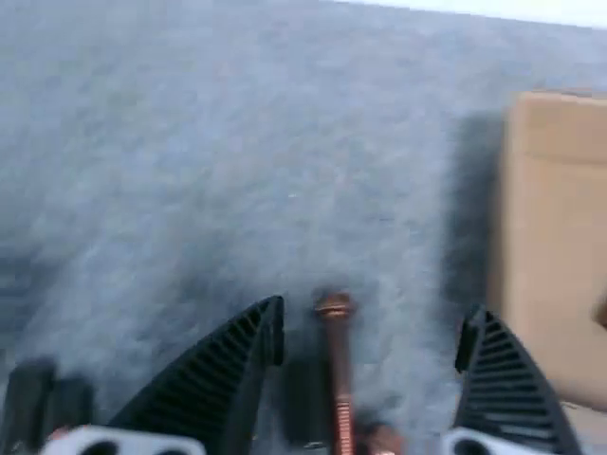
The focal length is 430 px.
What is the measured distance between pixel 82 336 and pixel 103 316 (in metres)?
0.013

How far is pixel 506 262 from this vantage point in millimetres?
167

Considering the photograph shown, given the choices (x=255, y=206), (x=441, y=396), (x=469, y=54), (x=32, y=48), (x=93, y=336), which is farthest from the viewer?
(x=32, y=48)

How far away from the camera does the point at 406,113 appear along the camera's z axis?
28.1 centimetres

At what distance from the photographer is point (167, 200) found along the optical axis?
0.254 meters

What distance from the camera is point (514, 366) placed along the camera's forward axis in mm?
96

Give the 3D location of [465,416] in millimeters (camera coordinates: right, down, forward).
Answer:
(30, 37, 85)

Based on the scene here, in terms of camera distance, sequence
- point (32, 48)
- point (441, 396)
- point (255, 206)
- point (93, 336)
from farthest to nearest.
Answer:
point (32, 48) > point (255, 206) > point (93, 336) > point (441, 396)

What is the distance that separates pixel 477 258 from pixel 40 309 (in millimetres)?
223

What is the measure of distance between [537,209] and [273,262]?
0.464ft

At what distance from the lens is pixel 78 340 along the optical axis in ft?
0.680

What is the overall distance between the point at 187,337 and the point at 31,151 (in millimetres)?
187

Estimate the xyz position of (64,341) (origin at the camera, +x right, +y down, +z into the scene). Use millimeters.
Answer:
(-121, 55, 207)

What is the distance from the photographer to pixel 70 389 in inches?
7.27

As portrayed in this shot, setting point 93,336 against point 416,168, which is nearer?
point 93,336

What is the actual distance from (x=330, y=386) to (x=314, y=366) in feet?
0.034

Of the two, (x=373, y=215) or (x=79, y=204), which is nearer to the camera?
(x=373, y=215)

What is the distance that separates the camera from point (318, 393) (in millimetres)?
176

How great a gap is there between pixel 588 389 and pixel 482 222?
9.0cm

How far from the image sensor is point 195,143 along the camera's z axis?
0.281 m

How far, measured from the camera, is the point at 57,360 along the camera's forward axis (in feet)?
0.663

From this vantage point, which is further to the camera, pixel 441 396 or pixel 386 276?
pixel 386 276

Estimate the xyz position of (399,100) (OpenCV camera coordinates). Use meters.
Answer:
(0.057, -0.086, 0.288)
